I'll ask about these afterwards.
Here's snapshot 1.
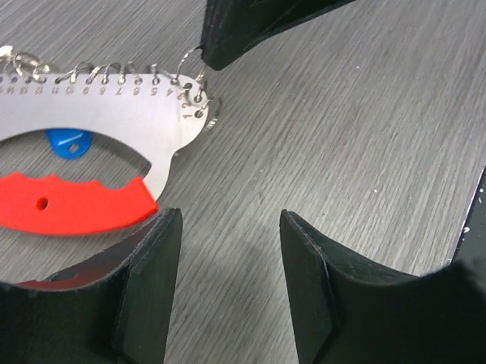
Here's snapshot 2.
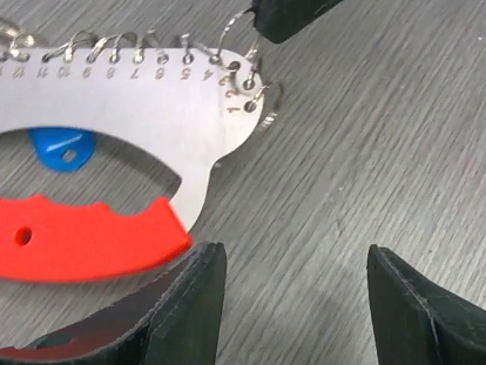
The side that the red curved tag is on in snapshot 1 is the left.
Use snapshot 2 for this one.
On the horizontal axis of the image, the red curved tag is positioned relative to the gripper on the left.
